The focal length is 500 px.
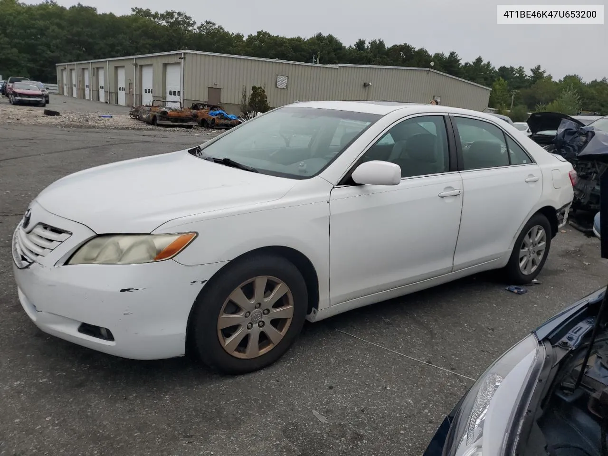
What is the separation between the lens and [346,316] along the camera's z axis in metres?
3.84

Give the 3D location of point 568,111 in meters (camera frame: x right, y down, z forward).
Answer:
(34.71, -15.31, 65.88)

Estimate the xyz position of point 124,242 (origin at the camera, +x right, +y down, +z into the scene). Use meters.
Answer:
(-0.90, 0.07, 2.51)

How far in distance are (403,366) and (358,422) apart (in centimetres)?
68

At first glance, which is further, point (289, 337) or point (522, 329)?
point (522, 329)

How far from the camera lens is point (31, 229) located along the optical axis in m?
2.83

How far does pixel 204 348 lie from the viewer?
2.71 m

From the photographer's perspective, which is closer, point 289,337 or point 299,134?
point 289,337

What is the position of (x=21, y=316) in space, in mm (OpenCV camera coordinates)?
(-1909, 599, 3393)

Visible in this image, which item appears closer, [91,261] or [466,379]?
[91,261]

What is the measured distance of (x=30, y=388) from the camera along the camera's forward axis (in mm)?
2650

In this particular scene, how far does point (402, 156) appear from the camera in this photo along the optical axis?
3.61 m

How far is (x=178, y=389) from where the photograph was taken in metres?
2.77

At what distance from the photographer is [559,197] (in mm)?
4727

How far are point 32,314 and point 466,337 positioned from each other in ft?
9.35

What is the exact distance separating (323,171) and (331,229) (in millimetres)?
378

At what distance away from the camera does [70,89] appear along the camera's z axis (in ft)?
214

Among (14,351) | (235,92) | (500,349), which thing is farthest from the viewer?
(235,92)

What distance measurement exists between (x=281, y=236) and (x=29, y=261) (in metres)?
1.36

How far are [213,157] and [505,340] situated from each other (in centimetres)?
252

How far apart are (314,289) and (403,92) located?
138 feet

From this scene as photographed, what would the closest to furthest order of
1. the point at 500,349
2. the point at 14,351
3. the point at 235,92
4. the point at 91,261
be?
the point at 91,261 → the point at 14,351 → the point at 500,349 → the point at 235,92

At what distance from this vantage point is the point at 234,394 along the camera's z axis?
2.75 meters
